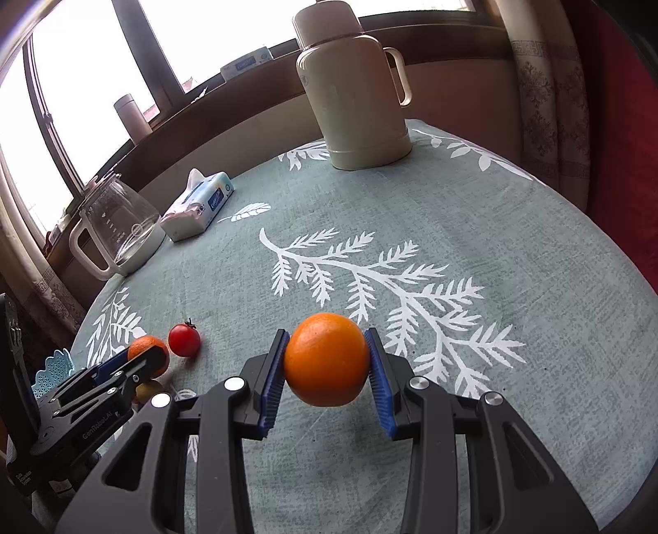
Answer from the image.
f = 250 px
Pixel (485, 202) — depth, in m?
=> roughly 0.189 meters
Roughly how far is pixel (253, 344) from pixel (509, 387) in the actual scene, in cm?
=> roughly 17.0 centimeters
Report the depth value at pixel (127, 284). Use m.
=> roughly 0.360 meters
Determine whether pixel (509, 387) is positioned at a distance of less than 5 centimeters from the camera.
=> no
